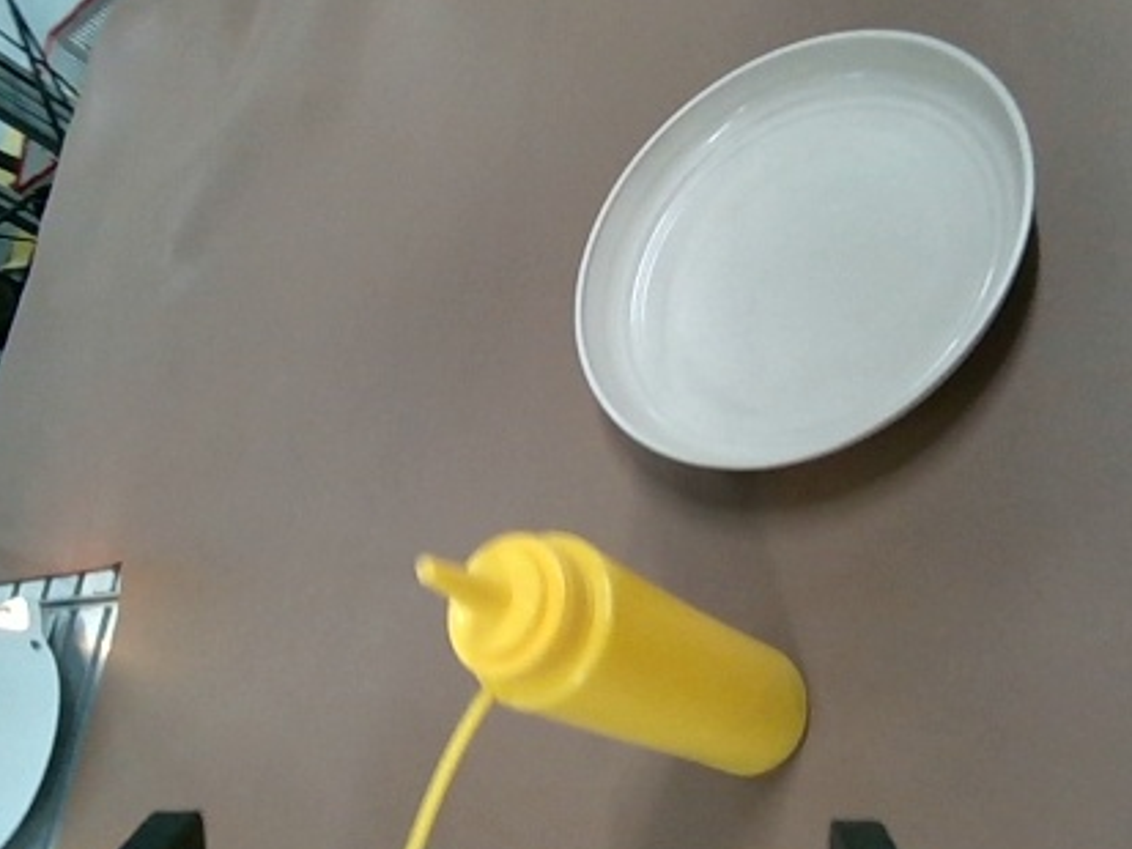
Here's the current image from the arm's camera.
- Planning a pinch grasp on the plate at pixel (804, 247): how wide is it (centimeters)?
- 19.6 centimeters
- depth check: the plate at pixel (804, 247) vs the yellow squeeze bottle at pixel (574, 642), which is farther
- the plate
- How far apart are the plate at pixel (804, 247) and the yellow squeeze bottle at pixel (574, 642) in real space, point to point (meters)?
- 0.244 meters
